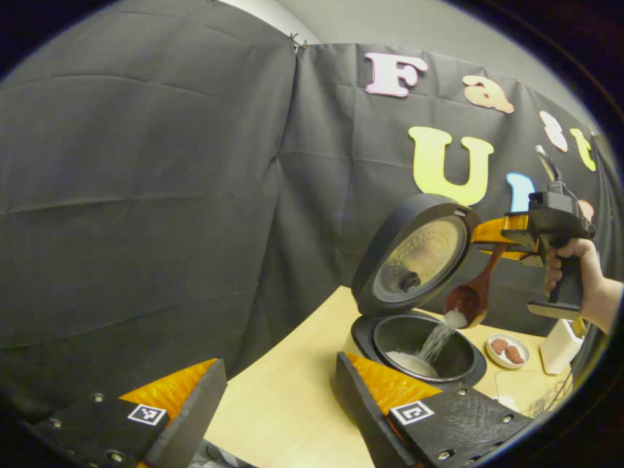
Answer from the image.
**Question:** For this image, determine the depth of the point at [300, 79]. In cm, please.
**Answer:** 94.3 centimeters

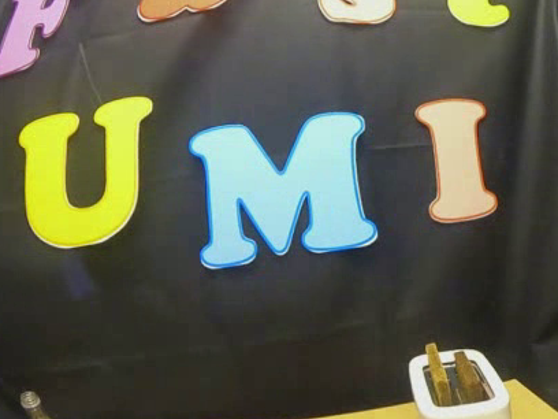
**Question:** For this image, determine the depth of the point at [155, 336]. In cm, please.
**Answer:** 87.1 centimeters

